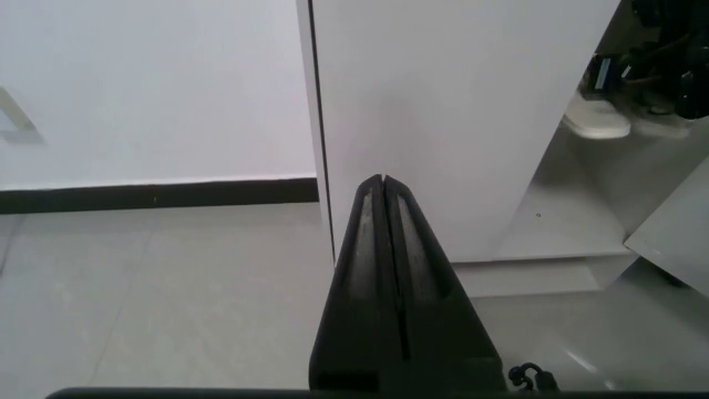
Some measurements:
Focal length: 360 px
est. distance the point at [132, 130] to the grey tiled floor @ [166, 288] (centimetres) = 28
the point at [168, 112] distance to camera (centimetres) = 58
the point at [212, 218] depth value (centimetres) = 71
